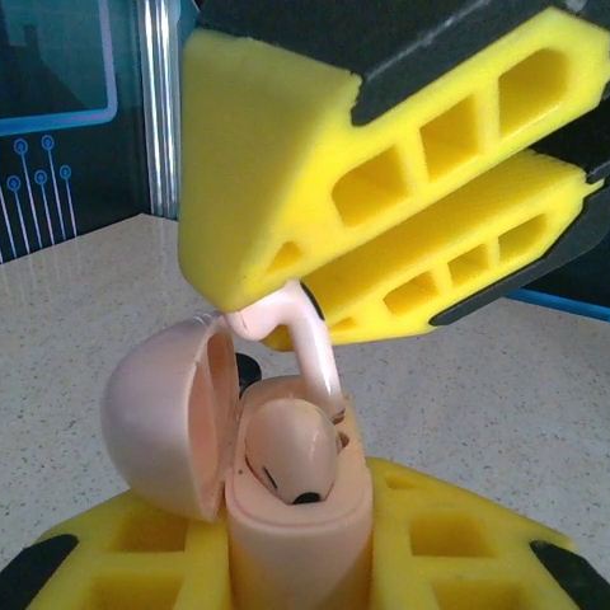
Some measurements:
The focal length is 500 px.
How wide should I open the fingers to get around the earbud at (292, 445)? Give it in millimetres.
It's about 13 mm across.
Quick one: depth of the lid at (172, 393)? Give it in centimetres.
Depth: 6.1 cm.
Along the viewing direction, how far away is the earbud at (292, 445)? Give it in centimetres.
About 6.4 cm from the camera.
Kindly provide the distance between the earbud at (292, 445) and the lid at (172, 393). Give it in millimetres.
Roughly 17 mm in a straight line.
